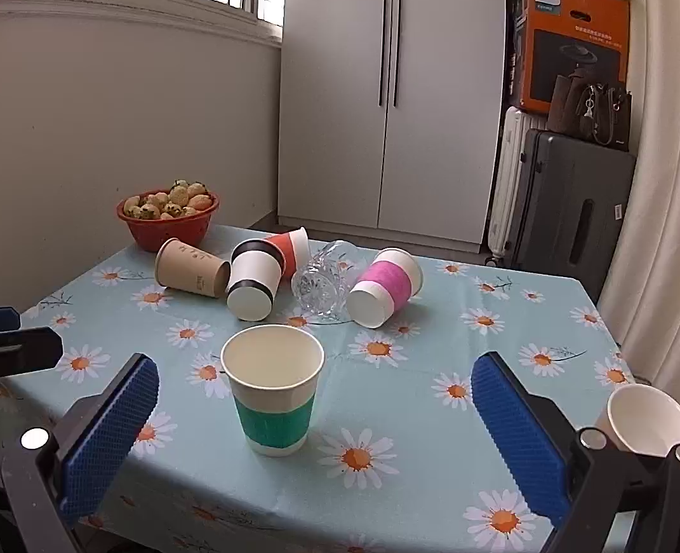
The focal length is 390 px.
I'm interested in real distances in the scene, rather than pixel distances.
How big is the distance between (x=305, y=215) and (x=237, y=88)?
2.416 feet

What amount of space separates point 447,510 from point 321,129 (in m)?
1.689

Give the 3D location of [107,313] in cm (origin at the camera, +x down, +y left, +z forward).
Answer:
(5.2, 30.3, 44.6)

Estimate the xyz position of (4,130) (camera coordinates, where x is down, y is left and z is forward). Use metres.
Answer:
(-0.270, 0.639, 0.499)

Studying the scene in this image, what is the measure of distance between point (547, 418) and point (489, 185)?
1.728 metres

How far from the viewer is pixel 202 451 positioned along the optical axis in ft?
0.944

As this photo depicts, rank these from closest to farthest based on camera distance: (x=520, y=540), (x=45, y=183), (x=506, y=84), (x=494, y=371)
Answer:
(x=494, y=371) → (x=520, y=540) → (x=45, y=183) → (x=506, y=84)

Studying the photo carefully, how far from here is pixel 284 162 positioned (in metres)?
1.811

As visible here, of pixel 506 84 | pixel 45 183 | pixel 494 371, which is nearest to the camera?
pixel 494 371

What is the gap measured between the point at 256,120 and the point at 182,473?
1.565m

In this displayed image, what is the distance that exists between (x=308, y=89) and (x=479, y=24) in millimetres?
836

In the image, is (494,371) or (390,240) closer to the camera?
(494,371)

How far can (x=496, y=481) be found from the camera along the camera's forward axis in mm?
275

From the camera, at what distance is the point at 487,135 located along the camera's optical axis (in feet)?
5.045

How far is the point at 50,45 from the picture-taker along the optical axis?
1.752 feet

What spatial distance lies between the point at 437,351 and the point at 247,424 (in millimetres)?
244

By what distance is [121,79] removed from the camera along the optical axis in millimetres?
780

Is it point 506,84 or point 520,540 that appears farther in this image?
point 506,84

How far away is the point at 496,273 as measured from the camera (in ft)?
2.057

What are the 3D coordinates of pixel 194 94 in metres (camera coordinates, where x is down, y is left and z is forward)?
(-0.589, 0.468, 1.106)

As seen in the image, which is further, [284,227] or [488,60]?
[284,227]

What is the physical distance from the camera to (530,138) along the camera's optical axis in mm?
1206

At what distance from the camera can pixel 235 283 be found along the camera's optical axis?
0.451 meters
